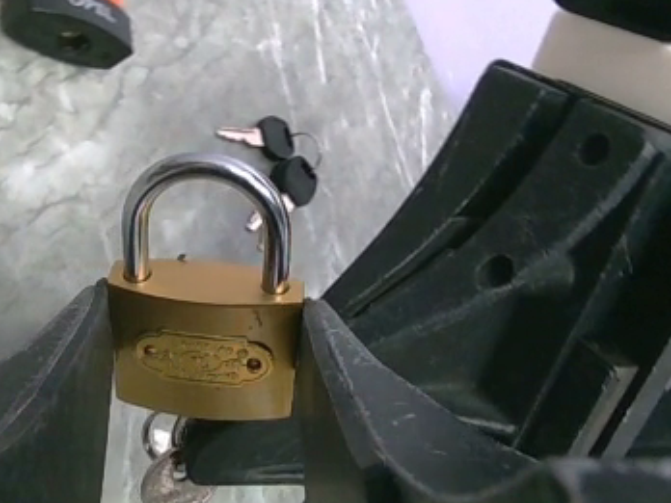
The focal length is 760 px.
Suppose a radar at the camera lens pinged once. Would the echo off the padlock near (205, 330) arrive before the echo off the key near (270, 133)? Yes.
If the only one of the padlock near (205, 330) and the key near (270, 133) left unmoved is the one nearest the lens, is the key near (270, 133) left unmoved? No.
